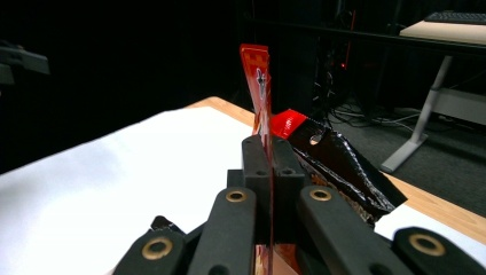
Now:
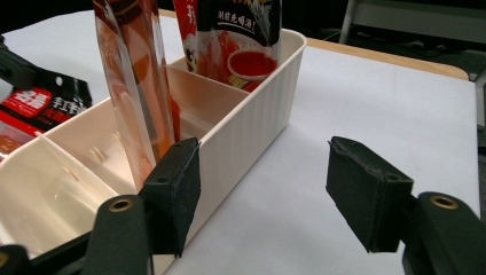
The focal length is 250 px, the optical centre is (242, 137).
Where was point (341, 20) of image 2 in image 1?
[419, 101]
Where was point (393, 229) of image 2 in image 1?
on the gripper
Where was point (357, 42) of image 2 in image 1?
[436, 127]
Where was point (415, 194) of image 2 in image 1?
out of view
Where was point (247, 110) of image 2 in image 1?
out of view
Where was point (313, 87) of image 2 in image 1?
hidden
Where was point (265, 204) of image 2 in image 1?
out of view
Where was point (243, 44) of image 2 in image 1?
hidden
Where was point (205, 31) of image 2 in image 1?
hidden
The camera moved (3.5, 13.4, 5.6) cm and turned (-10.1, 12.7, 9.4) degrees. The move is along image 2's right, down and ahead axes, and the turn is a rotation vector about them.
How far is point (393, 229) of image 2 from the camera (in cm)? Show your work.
Same point in image 1: it moves with the camera, so can't triangulate
Estimated depth ≈ 7.2 cm
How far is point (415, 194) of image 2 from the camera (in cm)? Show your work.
Same point in image 1: out of view, so can't triangulate
Estimated depth ≈ 20.9 cm
